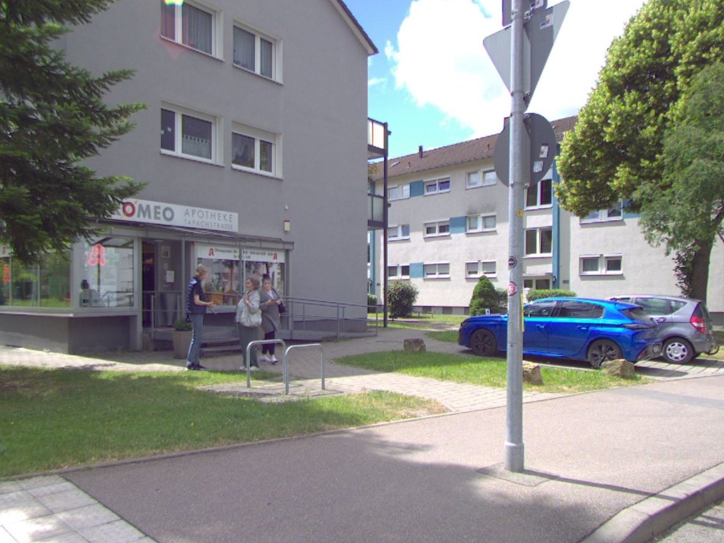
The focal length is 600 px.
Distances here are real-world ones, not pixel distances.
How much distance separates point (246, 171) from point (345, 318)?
5.74 meters

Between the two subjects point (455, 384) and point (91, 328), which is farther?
point (91, 328)

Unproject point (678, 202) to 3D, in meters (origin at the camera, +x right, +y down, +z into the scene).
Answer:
(9.57, -1.99, 19.73)

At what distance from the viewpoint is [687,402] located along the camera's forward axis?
8929mm

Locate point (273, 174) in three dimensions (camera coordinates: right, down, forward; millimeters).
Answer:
(-2645, -2758, 17804)

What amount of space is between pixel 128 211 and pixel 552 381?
369 inches

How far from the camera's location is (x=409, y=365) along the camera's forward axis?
11.4 metres

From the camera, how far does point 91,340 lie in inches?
504

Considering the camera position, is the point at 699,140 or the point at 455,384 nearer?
the point at 455,384

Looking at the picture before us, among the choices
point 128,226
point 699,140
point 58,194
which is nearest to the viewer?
point 58,194

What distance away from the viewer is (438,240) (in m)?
39.5

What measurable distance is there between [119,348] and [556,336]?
9781mm

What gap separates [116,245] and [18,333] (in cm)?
314

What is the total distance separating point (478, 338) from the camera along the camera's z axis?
14.6m

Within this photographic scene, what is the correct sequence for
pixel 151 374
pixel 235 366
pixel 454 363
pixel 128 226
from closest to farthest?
pixel 151 374 → pixel 235 366 → pixel 454 363 → pixel 128 226

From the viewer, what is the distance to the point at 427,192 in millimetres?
40161

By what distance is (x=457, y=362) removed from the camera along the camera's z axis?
1230 centimetres

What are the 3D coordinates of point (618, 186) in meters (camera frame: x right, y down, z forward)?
(10.44, -3.32, 26.30)

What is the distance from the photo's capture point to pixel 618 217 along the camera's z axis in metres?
31.6

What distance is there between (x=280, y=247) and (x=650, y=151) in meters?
14.4

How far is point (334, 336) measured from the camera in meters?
16.9

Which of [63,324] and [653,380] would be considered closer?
[653,380]

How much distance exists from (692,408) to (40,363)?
10392mm
